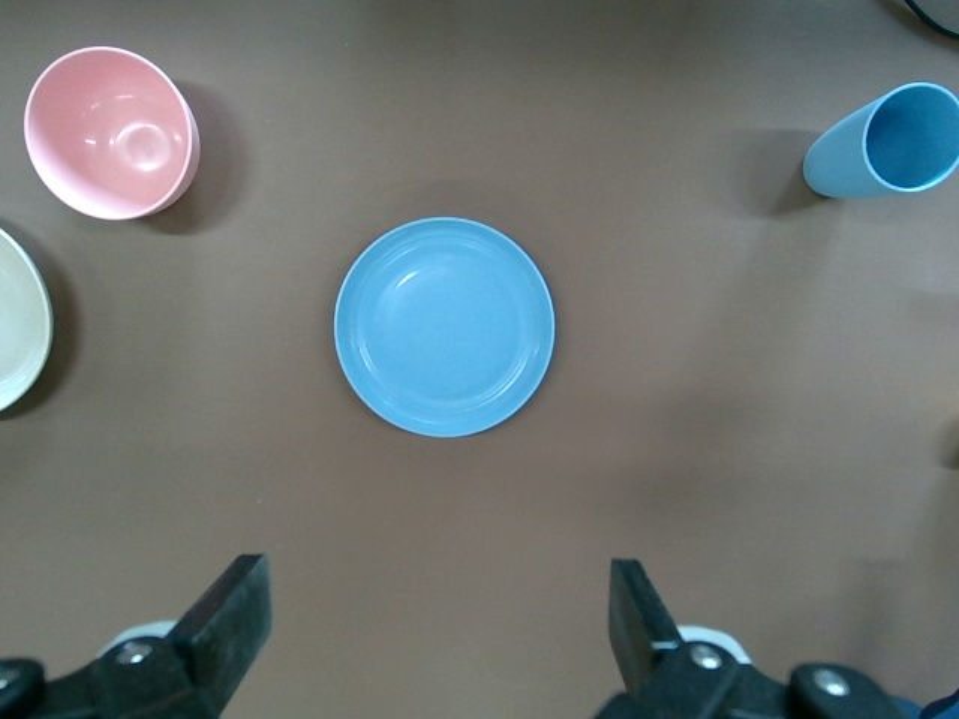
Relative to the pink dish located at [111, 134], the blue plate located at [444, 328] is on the right in the image.
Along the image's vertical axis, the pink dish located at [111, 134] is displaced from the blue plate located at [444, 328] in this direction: up.
